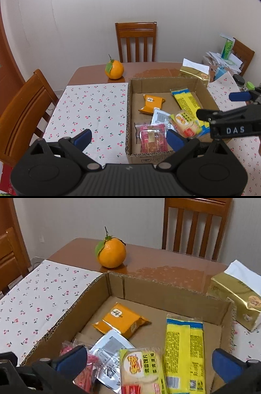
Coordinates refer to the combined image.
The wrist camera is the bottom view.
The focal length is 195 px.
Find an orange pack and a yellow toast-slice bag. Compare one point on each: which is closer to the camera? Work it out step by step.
Orange pack: at (121, 319), depth ≈ 32.5 cm
Yellow toast-slice bag: at (144, 375), depth ≈ 24.7 cm
Depths: 24.7 < 32.5
Closer to the camera: yellow toast-slice bag
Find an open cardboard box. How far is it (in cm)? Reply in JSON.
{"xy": [173, 295], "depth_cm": 35.9}
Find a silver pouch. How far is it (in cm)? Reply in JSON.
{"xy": [110, 354], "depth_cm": 28.0}
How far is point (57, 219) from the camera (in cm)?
144.3
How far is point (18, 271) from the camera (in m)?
0.508
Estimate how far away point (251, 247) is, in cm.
107.1
